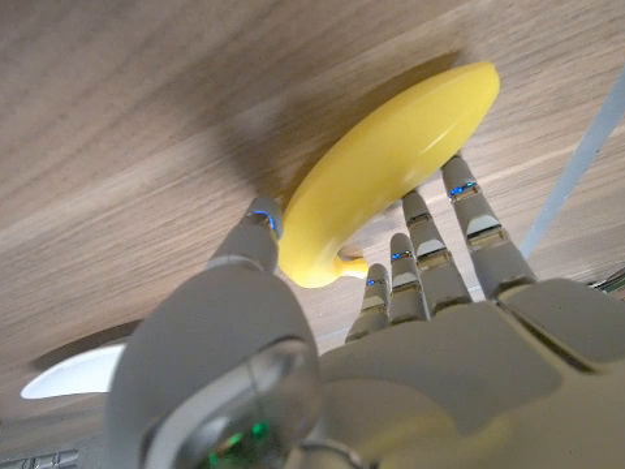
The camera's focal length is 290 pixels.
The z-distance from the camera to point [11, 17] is 8.7 cm.
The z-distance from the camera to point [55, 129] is 11.2 cm.
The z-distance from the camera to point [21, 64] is 9.5 cm.
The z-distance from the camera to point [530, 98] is 13.4 cm.
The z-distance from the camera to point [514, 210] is 21.7 cm.
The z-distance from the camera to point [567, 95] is 13.7 cm.
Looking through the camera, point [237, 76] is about 10.6 cm away.
